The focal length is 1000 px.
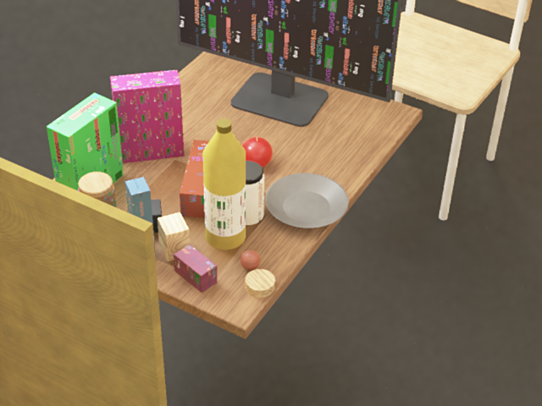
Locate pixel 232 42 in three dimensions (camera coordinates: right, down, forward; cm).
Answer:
(-9.8, -40.7, 253.7)

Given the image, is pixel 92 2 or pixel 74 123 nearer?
pixel 74 123

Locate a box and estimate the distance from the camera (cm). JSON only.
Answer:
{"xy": [149, 115], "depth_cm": 231.1}

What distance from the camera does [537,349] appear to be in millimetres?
2899

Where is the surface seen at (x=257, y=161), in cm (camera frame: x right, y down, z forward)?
(-3.1, -9.8, 234.2)

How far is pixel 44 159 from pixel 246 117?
1216 millimetres

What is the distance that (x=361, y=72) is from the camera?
2423 mm

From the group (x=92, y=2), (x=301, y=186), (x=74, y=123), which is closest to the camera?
(x=74, y=123)

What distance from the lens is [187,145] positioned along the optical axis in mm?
2445

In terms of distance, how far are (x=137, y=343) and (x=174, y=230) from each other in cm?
48.3

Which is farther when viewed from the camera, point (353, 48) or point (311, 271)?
point (311, 271)

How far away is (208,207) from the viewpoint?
6.930 feet

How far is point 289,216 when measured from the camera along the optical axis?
7.384 ft

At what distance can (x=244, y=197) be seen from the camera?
2.112 metres

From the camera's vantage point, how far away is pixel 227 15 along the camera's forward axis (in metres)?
2.492

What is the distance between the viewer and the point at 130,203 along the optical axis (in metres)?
2.049

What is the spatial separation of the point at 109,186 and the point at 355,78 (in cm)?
69.4

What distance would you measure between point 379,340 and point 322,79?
33.43 inches
